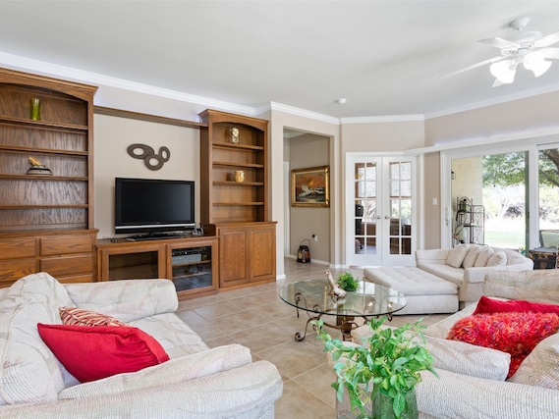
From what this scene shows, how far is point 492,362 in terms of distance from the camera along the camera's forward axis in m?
1.01

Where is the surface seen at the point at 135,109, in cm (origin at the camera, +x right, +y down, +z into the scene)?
(-181, -126, 404)

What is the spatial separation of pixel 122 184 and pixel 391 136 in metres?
4.30

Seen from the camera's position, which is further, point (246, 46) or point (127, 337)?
point (246, 46)

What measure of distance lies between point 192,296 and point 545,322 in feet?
11.5

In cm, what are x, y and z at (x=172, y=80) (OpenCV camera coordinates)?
(-132, -158, 396)

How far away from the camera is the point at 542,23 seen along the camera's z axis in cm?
264

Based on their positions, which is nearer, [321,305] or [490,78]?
[321,305]

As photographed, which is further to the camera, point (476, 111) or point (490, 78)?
point (476, 111)

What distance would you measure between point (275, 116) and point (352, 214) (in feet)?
7.16

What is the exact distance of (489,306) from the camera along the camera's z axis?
1.60 meters

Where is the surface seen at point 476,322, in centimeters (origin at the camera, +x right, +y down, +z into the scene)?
(82, 47, 132)

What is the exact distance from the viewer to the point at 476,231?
4.94 meters

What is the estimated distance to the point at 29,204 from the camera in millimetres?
3362

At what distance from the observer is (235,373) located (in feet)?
3.39

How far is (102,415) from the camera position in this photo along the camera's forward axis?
2.63 feet

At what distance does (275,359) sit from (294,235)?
4.44 meters

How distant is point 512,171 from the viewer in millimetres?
4511

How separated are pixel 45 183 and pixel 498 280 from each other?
449cm

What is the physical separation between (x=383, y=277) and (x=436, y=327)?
1485 mm

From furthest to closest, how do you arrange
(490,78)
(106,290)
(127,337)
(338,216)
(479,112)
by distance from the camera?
(338,216) → (479,112) → (490,78) → (106,290) → (127,337)

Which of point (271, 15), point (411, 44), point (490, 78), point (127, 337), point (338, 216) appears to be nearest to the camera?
point (127, 337)

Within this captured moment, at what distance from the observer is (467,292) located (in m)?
3.09
